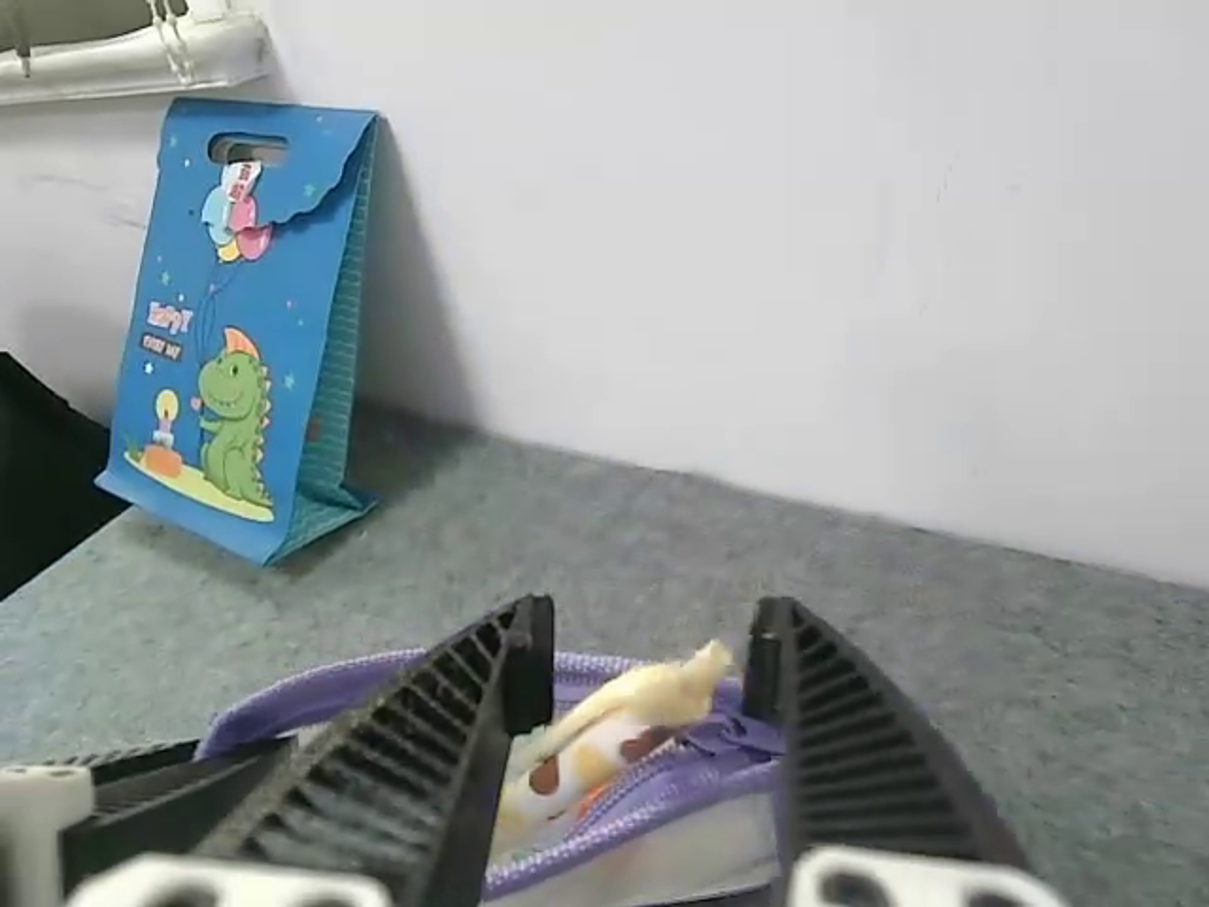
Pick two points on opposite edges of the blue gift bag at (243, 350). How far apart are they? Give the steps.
Actual span ≈ 27.0 cm
Opposite edges: (230, 550), (260, 104)
Apparent span = sqrt((260 - 230)^2 + (550 - 104)^2) = 447 px
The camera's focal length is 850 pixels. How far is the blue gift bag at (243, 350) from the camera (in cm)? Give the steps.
Distance from the camera = focal length * actual span / apparent span = 850 * 27.0 / 447 = 51.3 cm
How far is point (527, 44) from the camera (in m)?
0.413
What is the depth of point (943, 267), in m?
0.369
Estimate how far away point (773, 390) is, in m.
0.453
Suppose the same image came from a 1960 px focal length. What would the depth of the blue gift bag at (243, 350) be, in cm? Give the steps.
Distance from the camera = focal length * actual span / apparent span = 1960 * 27.0 / 447 = 118.4 cm
